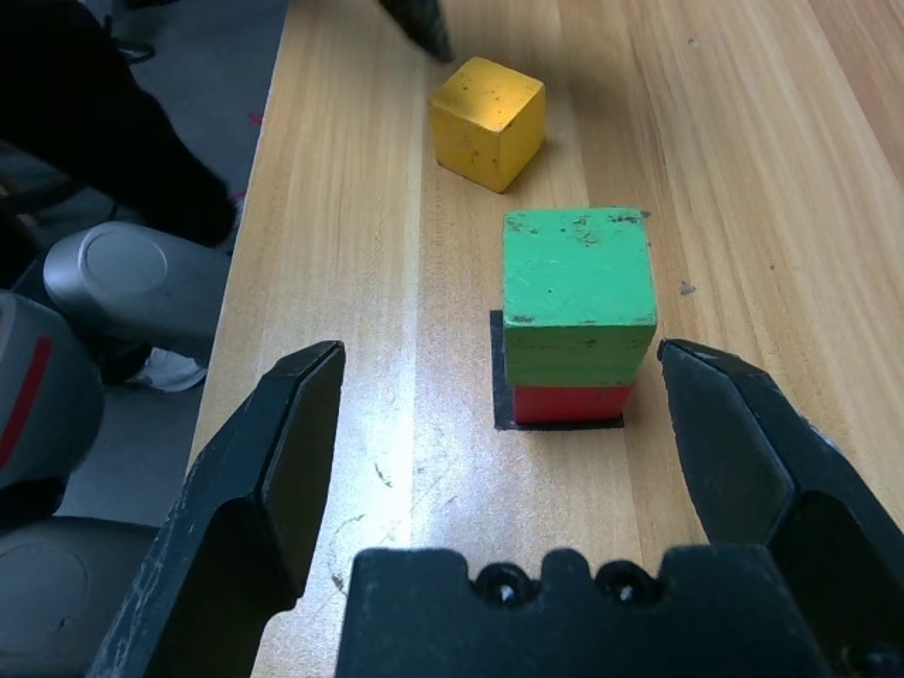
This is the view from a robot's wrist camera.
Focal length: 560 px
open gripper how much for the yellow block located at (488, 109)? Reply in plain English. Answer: Looks like 5.7 cm.
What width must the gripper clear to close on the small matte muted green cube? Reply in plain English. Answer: It measures about 4.0 cm.
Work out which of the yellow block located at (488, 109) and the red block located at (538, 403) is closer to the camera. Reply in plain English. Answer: That's the red block.
